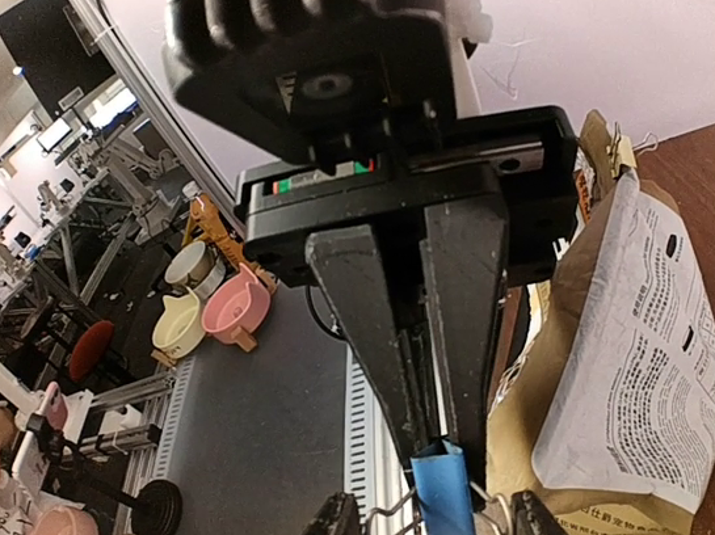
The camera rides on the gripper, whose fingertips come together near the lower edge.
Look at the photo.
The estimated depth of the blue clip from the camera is 9.3 cm.
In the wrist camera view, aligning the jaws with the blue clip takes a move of 0.2 cm right and 0.5 cm up.
